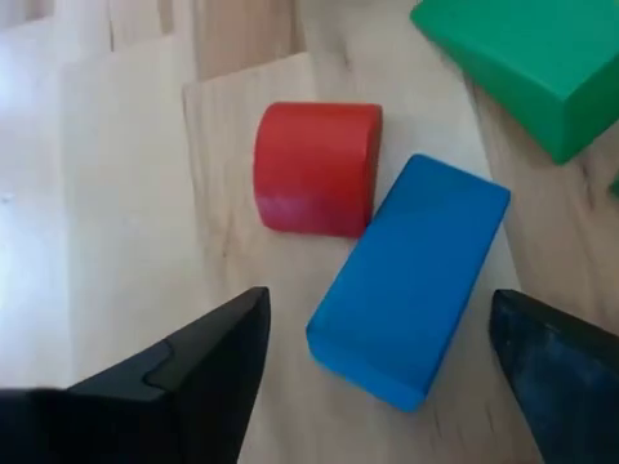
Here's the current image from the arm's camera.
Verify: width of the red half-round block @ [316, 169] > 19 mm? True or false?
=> True
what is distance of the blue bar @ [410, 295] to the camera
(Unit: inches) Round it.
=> Approximately 4 in
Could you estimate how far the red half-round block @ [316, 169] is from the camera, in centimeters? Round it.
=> Approximately 10 cm
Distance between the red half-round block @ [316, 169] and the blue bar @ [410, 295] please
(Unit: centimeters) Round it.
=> Approximately 4 cm
